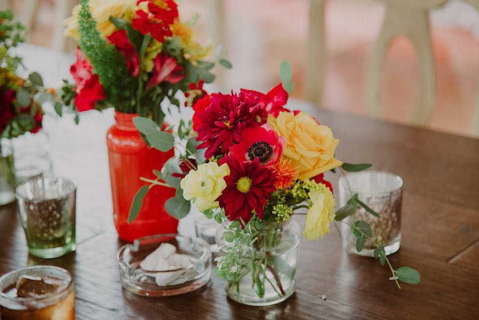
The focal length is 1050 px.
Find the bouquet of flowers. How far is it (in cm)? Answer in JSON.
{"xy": [261, 187], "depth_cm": 100.7}
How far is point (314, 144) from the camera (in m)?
1.04
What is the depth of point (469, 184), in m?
1.38
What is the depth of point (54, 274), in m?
1.04
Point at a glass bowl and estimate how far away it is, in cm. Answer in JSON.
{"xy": [150, 278], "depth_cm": 114.0}
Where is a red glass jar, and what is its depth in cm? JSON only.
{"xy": [129, 181], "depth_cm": 122.3}
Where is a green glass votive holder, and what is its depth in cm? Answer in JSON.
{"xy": [48, 216], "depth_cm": 119.9}
